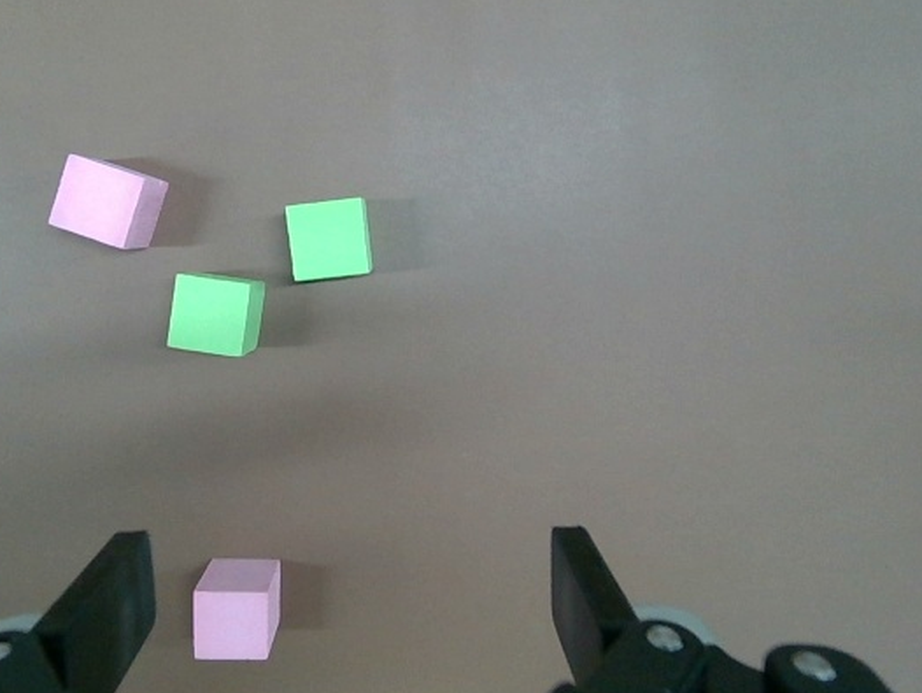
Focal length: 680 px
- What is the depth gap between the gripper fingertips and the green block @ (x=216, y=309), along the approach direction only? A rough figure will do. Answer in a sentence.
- Ignoring sideways offset, the green block @ (x=216, y=309) is ahead of the fingertips along the tool axis by 375 mm.
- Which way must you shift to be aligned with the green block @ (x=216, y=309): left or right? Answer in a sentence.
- The green block @ (x=216, y=309) is positioned to the gripper's left.
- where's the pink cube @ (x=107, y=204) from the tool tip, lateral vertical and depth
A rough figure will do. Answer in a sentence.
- In the tool frame, the pink cube @ (x=107, y=204) is offset from the fingertips by 213 mm to the left, 84 mm up and 380 mm forward.
